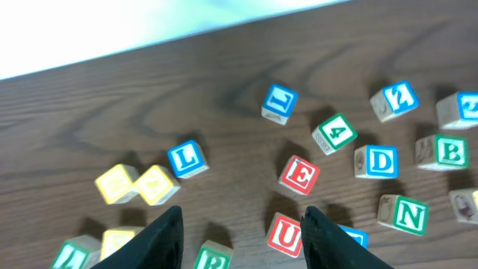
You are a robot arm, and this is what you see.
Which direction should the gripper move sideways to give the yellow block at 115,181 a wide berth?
right

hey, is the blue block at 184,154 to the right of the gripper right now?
nope

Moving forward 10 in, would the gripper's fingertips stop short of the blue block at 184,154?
nope

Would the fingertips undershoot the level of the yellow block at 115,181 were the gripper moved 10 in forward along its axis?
nope

